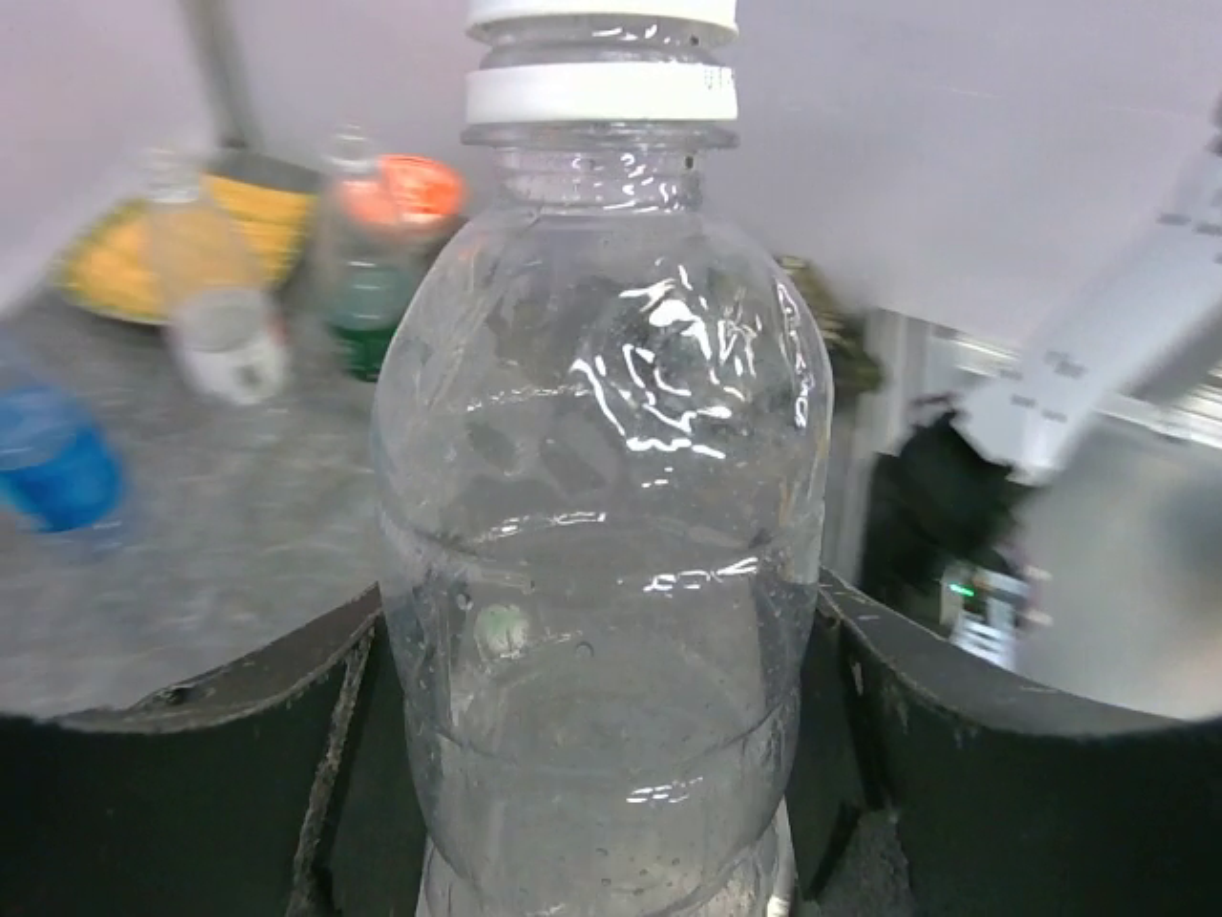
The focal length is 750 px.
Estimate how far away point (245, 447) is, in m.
0.56
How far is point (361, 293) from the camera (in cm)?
49.9
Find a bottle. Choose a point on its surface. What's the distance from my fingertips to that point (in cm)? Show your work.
Where the fingertips would meet: at (613, 554), depth ≈ 14.9 cm
Bottle: at (226, 329), depth ≈ 47.2 cm
Forward = object depth - fingertip depth = 47.2 - 14.9 = 32.3 cm
Right of the fingertips ≈ -25.0 cm
Down from the fingertips ≈ -10.2 cm
Straight-line distance = √(forward² + right² + down²) = √(32.3² + (-25.0)² + (-10.2)²) = 42.1 cm
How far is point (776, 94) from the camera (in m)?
0.65
